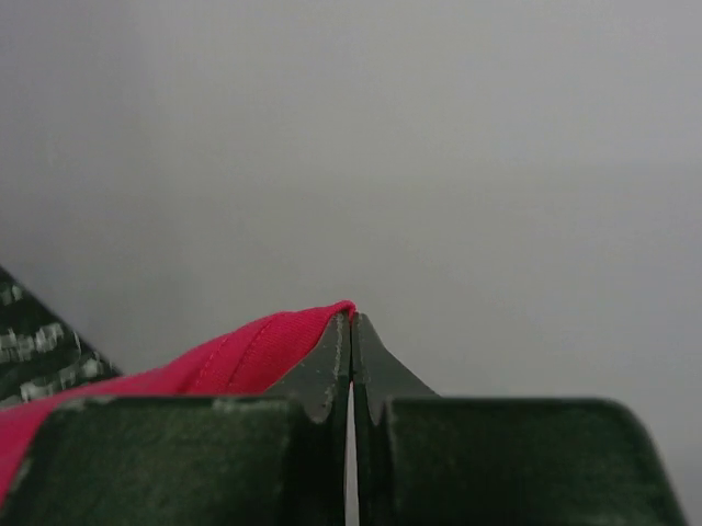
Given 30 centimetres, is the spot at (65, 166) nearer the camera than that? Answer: no
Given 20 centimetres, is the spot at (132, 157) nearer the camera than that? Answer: no
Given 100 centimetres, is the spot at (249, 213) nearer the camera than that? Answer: yes
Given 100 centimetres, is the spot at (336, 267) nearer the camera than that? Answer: yes
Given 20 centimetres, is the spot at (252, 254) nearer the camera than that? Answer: no
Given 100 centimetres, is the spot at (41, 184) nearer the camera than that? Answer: yes
